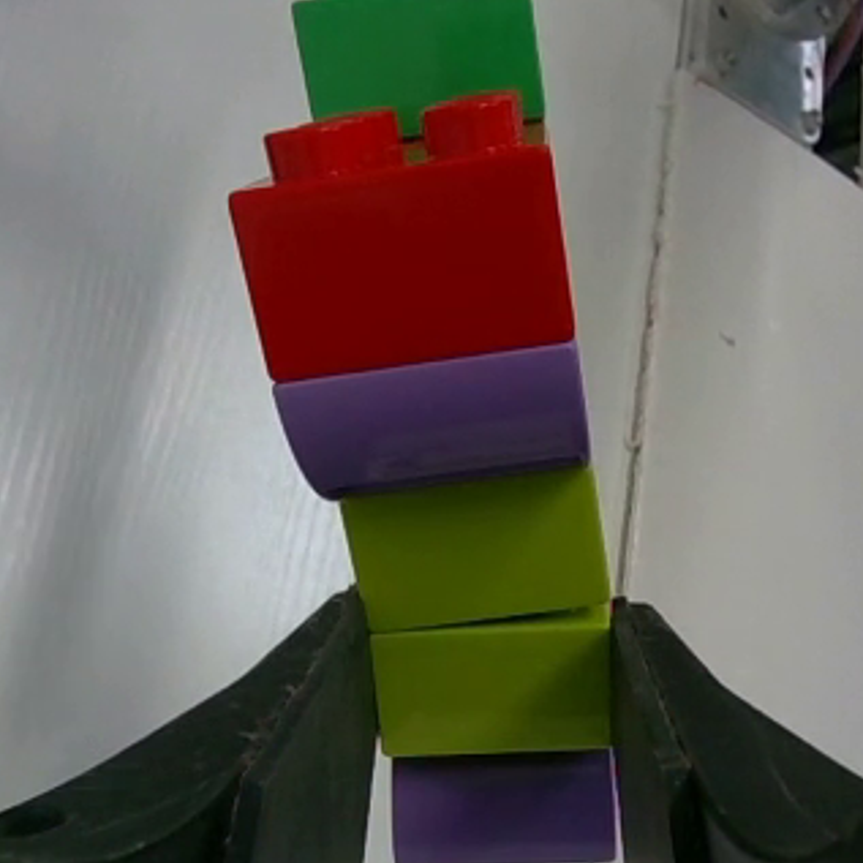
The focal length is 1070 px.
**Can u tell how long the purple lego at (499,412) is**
I'd guess 3.1 cm.

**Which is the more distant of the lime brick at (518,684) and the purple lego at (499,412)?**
Farther: the lime brick

